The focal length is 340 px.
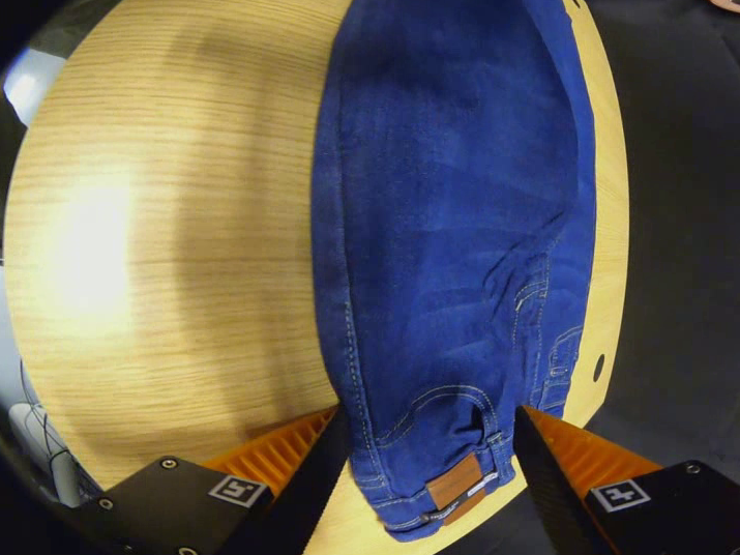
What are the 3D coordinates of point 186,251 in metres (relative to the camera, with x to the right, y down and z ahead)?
(-0.062, -0.009, 0.099)

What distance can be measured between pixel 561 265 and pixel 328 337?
0.199 metres

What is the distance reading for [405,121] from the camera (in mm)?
126

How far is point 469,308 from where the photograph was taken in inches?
6.53

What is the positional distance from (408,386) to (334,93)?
0.148 metres

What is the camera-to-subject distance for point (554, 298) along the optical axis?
0.229 m

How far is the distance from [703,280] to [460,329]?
1.596ft

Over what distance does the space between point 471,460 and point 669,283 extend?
47.2 cm

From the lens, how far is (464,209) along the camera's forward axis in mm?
152

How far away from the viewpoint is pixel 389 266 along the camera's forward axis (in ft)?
0.427

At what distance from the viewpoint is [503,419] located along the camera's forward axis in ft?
0.629

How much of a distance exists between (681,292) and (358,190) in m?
0.547

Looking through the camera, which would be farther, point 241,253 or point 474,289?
point 474,289

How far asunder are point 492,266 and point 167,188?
0.525ft

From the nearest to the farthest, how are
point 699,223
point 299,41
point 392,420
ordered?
point 299,41
point 392,420
point 699,223

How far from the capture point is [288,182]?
0.115m

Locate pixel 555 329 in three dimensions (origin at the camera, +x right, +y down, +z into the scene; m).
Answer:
(0.148, 0.049, 0.235)

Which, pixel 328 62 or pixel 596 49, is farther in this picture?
pixel 596 49

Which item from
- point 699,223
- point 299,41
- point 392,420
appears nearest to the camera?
point 299,41

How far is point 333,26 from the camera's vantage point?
0.353 ft

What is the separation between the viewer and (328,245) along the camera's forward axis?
123mm

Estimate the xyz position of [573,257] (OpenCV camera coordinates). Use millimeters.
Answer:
(173, -19, 245)

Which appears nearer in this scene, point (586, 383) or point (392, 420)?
point (392, 420)
